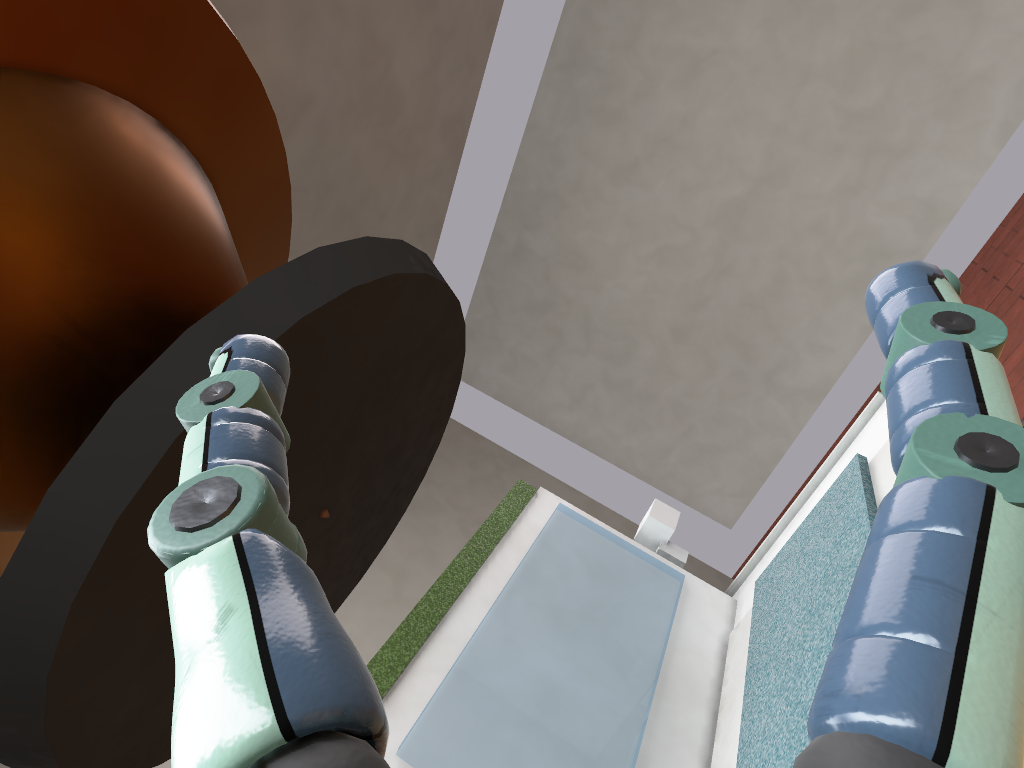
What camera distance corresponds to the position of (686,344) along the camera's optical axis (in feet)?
23.180

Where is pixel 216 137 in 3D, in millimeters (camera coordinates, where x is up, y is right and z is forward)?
(379, -454, 911)

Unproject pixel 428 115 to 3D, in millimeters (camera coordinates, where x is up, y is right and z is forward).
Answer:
(2295, -714, 5070)

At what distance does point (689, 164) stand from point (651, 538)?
5.063m

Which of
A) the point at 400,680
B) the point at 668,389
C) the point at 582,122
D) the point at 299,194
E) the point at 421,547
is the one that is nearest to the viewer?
the point at 400,680

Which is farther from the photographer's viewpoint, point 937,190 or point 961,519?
point 937,190

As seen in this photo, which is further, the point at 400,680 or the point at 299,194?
the point at 299,194

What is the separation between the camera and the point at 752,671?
169.0 centimetres

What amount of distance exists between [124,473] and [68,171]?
16.92 inches

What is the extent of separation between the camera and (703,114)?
241.84 inches

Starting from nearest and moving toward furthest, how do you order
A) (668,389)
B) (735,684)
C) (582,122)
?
1. (735,684)
2. (582,122)
3. (668,389)

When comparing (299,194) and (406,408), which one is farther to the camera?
(299,194)

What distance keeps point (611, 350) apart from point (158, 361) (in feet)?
23.767

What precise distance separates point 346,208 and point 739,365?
4.677m

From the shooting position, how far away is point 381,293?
0.559 meters

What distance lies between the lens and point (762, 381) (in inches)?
269.78

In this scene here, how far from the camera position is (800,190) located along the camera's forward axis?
6.026m

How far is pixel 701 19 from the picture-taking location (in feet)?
19.223

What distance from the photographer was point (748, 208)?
627.9 cm

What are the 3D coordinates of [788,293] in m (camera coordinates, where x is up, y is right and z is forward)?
(0.978, 2.988, 6.410)

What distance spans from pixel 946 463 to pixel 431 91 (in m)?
5.510

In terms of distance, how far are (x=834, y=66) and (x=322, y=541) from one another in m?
6.634

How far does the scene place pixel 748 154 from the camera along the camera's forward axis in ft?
20.023
